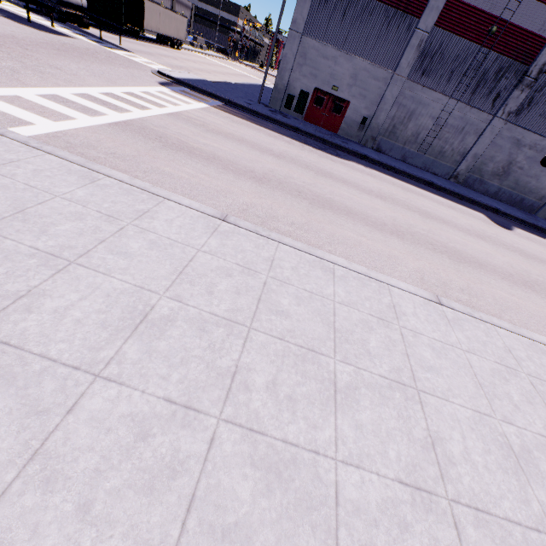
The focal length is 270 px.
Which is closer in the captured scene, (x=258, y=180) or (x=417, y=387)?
(x=417, y=387)

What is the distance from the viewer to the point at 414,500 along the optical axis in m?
2.70

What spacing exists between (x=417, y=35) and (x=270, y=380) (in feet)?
80.8

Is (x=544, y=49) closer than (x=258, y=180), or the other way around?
(x=258, y=180)

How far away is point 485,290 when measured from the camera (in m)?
7.99

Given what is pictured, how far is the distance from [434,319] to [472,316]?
1.28 metres

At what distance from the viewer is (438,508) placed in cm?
272

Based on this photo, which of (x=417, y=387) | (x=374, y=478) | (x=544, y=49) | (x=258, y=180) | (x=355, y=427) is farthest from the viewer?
(x=544, y=49)

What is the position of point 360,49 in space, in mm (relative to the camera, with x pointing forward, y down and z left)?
(19172, -15727, -6141)

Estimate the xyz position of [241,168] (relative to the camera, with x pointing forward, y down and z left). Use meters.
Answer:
(9.34, -3.58, 1.09)

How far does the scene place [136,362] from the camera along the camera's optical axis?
287 centimetres

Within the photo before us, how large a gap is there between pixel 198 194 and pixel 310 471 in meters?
6.13

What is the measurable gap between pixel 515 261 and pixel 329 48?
1852 centimetres

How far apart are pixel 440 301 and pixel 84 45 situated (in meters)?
25.3

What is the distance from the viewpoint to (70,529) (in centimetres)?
186

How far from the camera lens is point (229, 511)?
2.19m

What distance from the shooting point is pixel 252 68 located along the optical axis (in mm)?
68312

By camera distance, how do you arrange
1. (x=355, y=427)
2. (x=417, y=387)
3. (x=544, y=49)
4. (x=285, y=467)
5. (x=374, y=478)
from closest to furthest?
(x=285, y=467)
(x=374, y=478)
(x=355, y=427)
(x=417, y=387)
(x=544, y=49)

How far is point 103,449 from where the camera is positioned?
224 cm

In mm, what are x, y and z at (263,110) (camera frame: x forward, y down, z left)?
(19391, -11543, 697)

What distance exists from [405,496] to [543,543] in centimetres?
154

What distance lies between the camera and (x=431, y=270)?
7.88 metres

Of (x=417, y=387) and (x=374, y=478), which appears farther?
(x=417, y=387)
